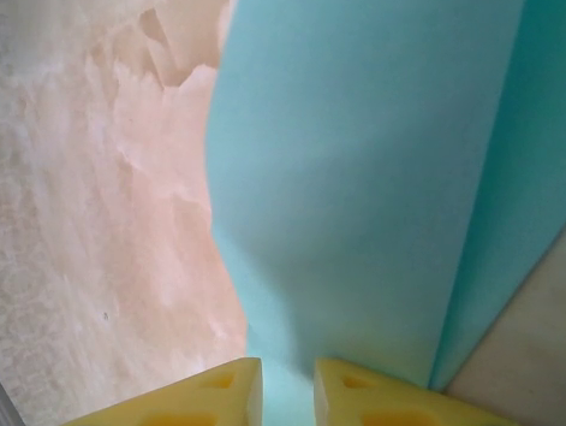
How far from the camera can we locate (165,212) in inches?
5.41

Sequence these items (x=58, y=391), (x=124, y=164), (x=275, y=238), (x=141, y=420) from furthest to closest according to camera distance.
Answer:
1. (x=58, y=391)
2. (x=124, y=164)
3. (x=275, y=238)
4. (x=141, y=420)

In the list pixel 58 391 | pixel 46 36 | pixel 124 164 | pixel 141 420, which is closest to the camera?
pixel 141 420

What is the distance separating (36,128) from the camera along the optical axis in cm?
21.4

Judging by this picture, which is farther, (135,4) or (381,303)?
(135,4)

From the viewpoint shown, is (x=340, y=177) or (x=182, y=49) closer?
(x=340, y=177)

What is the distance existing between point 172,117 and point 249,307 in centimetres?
5.3

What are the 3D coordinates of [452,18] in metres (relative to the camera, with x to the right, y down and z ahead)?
(0.023, -0.027, 0.064)

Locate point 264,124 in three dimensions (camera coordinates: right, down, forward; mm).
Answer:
(-4, -18, 96)

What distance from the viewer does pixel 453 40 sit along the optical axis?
64 mm

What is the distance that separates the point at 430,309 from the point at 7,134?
25.5 centimetres

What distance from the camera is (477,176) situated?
0.066 metres

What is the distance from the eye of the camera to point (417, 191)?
73 mm

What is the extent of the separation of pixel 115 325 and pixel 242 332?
0.087 metres

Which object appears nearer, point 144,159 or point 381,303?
point 381,303

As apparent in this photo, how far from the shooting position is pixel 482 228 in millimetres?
67

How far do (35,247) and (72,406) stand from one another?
8.9 centimetres

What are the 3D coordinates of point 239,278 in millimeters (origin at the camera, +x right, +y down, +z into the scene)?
(-10, 15, 113)

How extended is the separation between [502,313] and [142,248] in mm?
115

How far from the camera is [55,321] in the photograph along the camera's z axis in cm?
25.4

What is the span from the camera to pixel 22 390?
1.203 feet

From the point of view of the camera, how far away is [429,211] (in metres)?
0.072

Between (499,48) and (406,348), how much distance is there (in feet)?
0.161
